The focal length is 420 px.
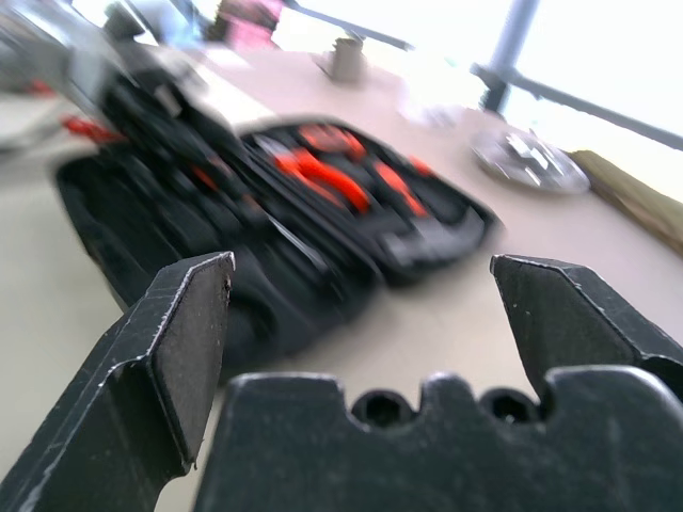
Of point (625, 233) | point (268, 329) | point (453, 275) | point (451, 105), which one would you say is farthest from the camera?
point (451, 105)

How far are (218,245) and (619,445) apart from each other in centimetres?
25.8

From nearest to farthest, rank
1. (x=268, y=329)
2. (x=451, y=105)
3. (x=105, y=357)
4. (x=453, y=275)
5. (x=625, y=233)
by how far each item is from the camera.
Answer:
(x=105, y=357)
(x=268, y=329)
(x=453, y=275)
(x=625, y=233)
(x=451, y=105)

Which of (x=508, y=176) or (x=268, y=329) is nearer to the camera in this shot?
(x=268, y=329)

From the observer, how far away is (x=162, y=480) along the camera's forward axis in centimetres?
6.7

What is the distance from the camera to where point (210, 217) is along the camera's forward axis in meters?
0.295

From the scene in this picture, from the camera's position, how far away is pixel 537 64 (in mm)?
846

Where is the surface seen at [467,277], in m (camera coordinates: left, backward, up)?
(-0.101, -0.328, -0.021)

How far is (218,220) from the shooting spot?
29.3 cm

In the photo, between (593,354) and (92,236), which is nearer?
(593,354)

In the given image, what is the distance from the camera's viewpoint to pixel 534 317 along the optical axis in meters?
0.086

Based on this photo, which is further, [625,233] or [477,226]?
[625,233]

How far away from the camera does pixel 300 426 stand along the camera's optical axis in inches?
1.86

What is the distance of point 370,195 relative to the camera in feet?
1.175

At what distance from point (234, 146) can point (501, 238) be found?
0.252 metres

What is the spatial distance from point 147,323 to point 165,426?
1.6cm

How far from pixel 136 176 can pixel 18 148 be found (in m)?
0.134

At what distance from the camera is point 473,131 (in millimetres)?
642

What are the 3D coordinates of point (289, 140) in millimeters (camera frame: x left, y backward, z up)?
(49, -430, 112)

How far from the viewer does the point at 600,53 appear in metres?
0.764

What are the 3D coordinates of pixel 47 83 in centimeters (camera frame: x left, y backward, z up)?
(22.3, -32.0, 12.8)

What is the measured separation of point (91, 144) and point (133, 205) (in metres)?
0.137
